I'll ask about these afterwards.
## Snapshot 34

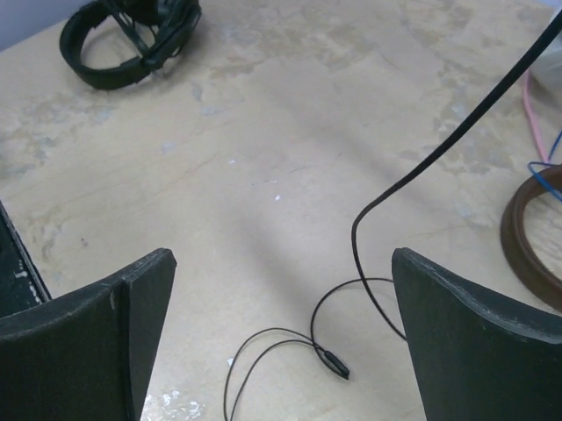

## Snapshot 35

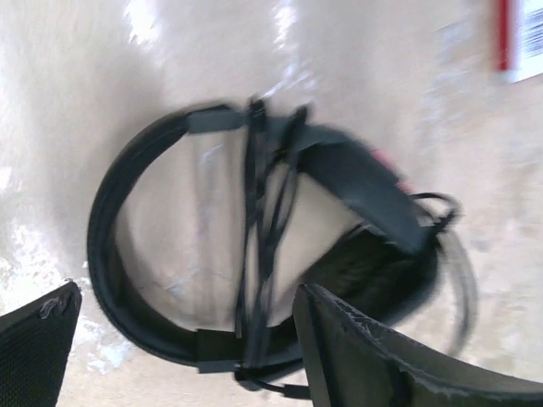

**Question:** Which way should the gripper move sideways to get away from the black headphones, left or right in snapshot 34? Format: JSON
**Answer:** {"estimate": "right"}

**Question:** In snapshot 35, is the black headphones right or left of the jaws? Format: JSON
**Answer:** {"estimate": "right"}

